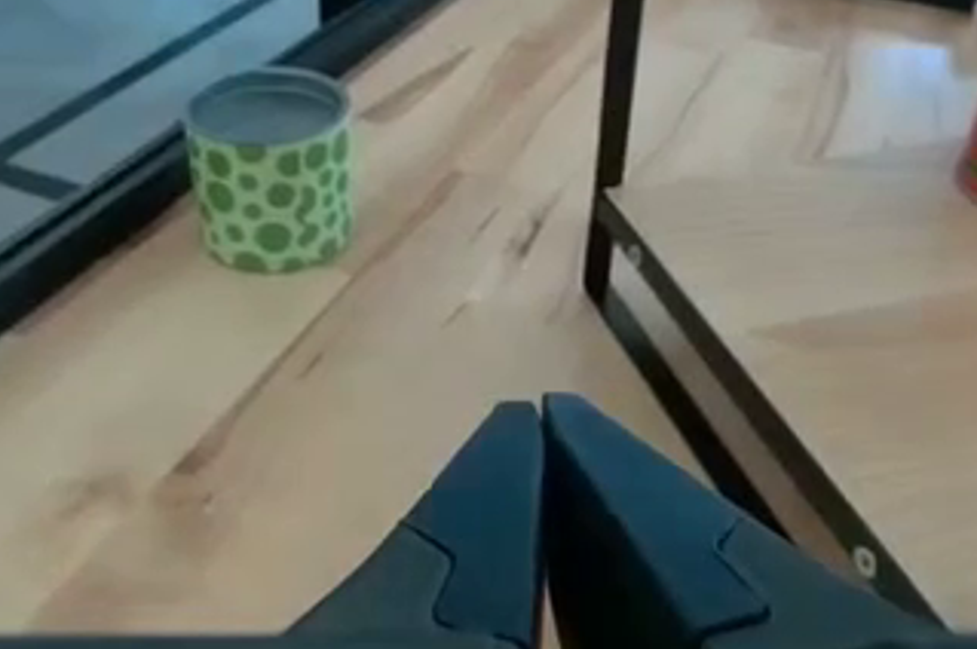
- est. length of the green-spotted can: 83 millimeters
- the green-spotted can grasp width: 58 millimeters
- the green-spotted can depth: 386 millimeters
